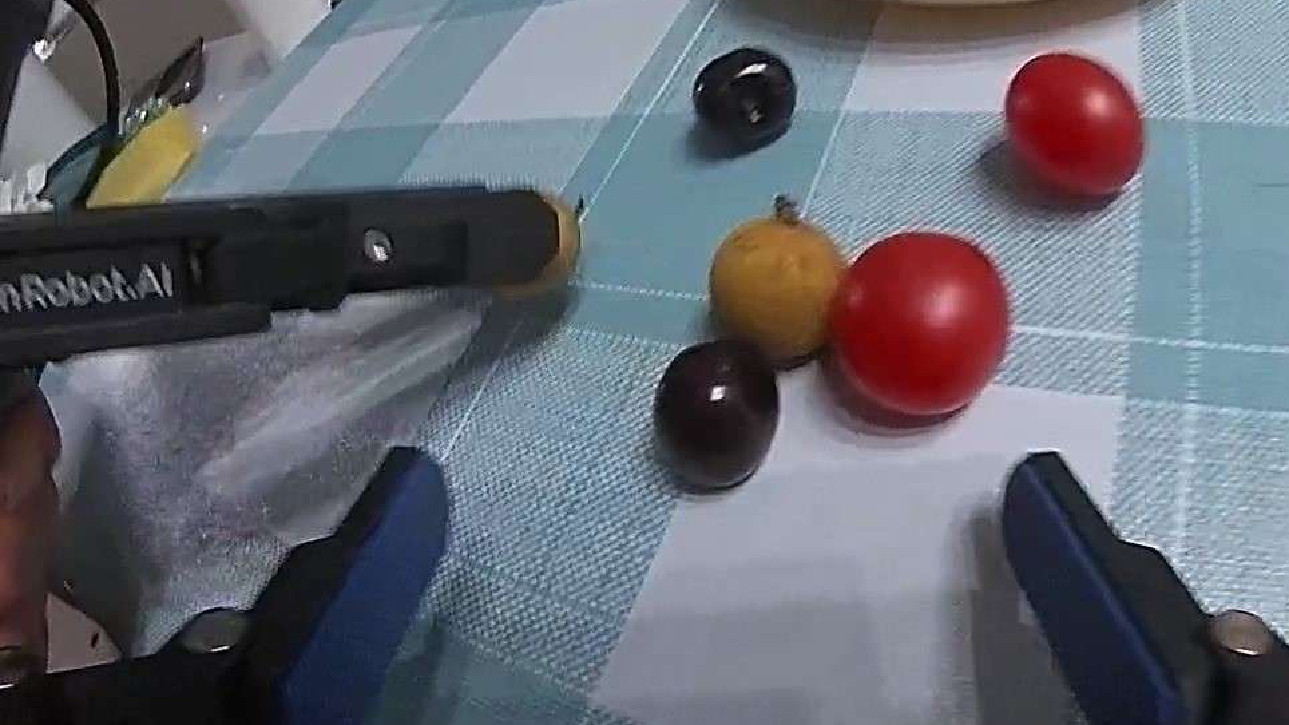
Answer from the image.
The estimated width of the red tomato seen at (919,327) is 3.1cm.
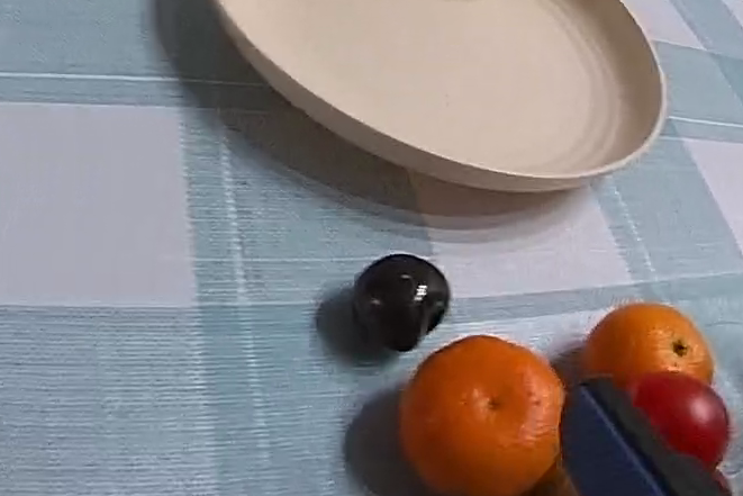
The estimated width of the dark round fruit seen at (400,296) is 2.8cm.
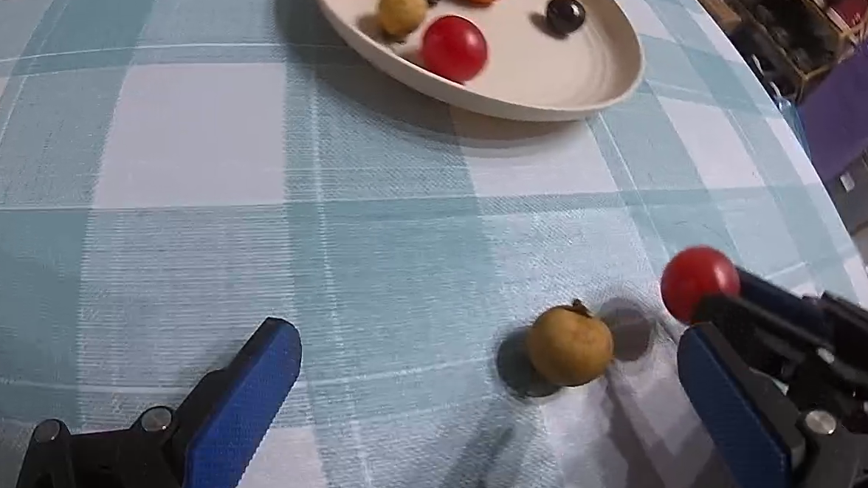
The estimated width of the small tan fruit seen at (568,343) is 2.9cm.
